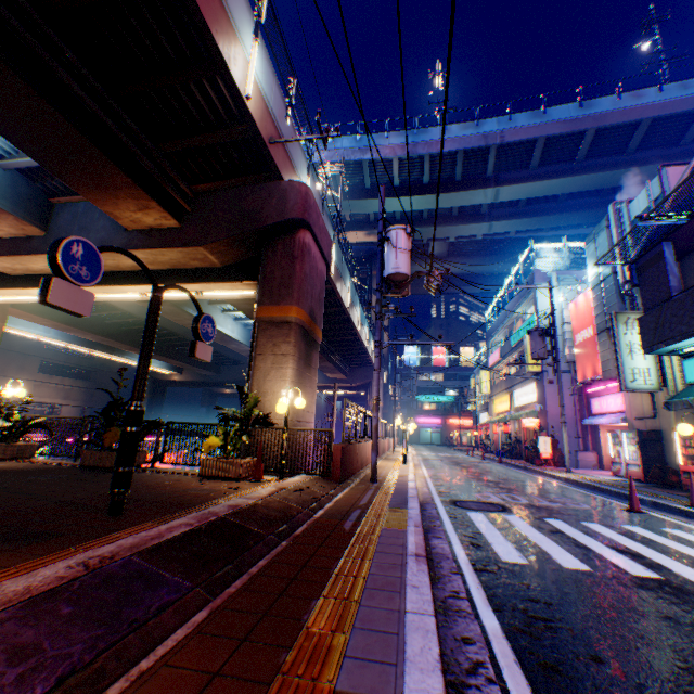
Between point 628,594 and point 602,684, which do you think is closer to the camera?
point 602,684

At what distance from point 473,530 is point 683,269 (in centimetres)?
1131

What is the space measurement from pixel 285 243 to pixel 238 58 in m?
4.73

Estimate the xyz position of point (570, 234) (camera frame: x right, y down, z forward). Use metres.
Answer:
(26.98, -13.52, 41.81)

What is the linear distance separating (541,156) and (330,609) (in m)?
36.1

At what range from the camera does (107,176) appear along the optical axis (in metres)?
9.48

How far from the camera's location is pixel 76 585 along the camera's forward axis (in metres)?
2.46

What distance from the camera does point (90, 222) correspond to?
1238cm

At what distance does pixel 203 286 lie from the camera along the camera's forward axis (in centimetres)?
1296

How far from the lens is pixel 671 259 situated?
10125mm

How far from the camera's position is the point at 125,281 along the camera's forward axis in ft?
43.7

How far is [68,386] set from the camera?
1860 inches

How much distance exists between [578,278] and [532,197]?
12309mm

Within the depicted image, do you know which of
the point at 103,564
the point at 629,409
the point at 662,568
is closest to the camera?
the point at 103,564

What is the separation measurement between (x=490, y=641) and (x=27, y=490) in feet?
23.0

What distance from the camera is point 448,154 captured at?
2977 centimetres

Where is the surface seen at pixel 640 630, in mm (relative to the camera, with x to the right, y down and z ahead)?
(2589, 2503, 3062)

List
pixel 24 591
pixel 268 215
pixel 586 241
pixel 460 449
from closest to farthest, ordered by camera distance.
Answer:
1. pixel 24 591
2. pixel 268 215
3. pixel 586 241
4. pixel 460 449

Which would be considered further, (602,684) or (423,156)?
(423,156)

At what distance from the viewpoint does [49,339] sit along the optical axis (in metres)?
29.9

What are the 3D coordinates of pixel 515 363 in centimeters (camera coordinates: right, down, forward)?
(893, 89, 1838)

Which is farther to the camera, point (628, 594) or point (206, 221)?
point (206, 221)

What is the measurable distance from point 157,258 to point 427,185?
27456 mm
